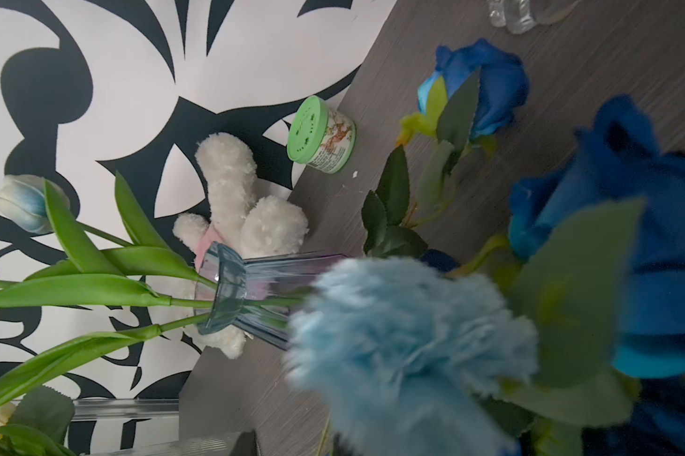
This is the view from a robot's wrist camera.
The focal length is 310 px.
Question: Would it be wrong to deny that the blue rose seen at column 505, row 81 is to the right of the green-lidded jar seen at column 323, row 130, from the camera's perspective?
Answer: Yes

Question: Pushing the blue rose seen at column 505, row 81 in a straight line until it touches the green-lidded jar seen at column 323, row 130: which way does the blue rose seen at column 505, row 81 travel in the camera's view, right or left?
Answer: Left

